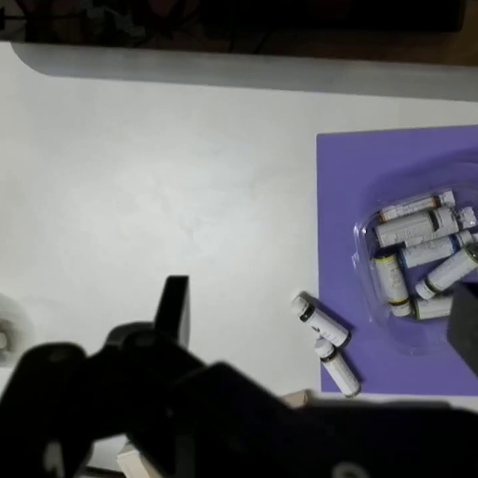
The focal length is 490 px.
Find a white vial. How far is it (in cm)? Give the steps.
Pixel: (333, 362)
Opposite edges: (318, 339), (355, 395)
Size in pixels = √((355 − 318)² + (395 − 339)²) = 67 px
Physical size ≈ 8.3 cm
Distance = focal length × physical size / size in pixels = 490 × 8.3 / 67 = 60.7 cm
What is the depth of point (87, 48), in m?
0.545
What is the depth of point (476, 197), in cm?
52.4
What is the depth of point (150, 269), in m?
0.614
